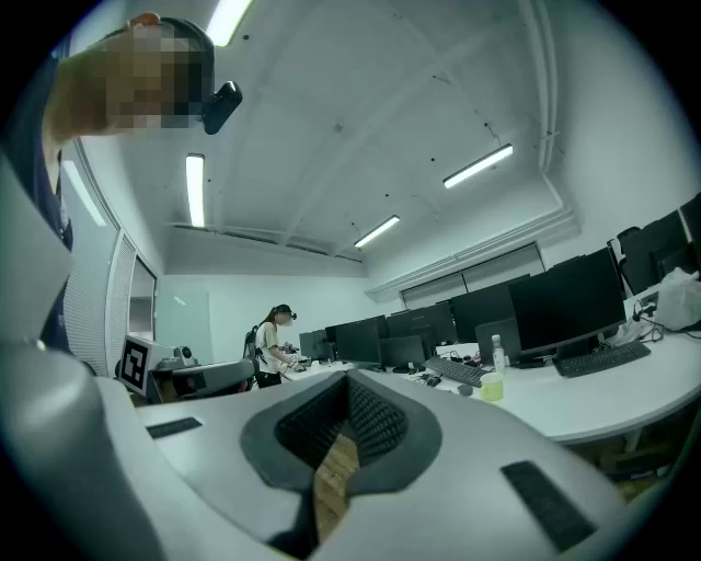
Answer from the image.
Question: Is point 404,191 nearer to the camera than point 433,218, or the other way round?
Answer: point 404,191

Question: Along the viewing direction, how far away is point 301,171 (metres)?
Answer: 2.26

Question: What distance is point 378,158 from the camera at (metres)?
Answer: 2.20

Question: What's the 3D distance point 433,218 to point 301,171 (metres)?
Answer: 3.08

